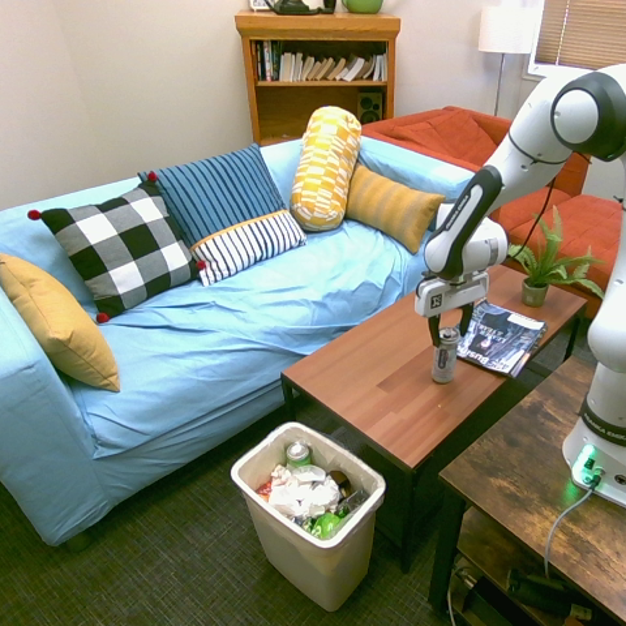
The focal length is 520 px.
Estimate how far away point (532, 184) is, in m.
0.872
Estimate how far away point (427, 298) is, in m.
1.141
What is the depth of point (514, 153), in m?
0.851
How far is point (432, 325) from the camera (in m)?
1.213
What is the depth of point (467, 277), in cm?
115.0
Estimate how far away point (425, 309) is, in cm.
115.2
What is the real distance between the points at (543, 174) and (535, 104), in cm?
11.2
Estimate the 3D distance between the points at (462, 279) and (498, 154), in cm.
33.2
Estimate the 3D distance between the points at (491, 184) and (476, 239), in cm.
15.6
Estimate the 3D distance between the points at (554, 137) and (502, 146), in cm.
9.8
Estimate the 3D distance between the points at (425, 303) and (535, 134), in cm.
44.5
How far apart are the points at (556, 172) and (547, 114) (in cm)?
11.3
